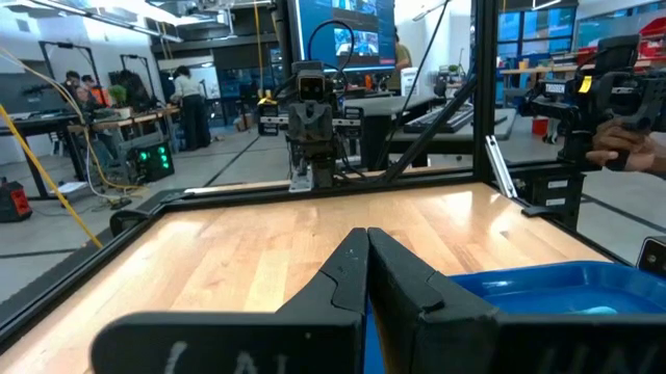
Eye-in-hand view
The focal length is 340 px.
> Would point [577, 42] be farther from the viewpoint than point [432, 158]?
Yes
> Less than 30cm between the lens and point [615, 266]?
No
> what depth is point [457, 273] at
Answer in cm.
About 44.2cm
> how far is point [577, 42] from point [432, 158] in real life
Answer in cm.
About 536.8cm
